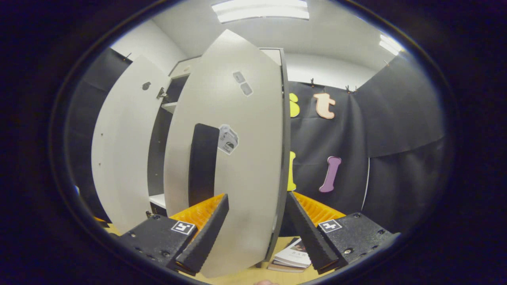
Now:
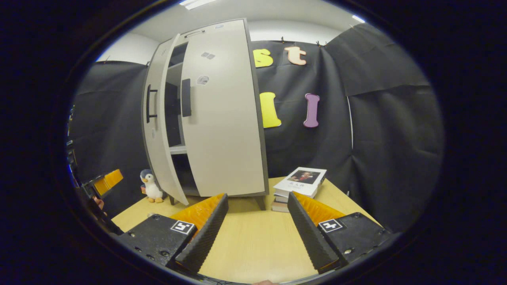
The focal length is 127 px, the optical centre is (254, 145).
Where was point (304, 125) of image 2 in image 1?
[319, 191]
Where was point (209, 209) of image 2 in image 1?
on the gripper
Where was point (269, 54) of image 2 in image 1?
[296, 101]
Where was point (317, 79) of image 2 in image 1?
[342, 138]
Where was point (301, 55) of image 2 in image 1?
[330, 105]
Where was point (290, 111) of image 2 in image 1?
[308, 175]
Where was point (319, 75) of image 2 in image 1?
[345, 133]
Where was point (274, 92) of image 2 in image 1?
[295, 151]
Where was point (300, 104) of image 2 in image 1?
[320, 168]
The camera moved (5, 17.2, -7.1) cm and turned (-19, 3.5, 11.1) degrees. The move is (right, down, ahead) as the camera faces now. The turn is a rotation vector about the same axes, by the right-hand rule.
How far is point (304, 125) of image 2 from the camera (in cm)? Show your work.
Same point in image 1: (319, 191)
Lens distortion: too large to triangulate
Depth by eye ≈ 87.8 cm
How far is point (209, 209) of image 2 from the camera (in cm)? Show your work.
Same point in image 1: it moves with the camera, so can't triangulate
Depth by eye ≈ 10.4 cm
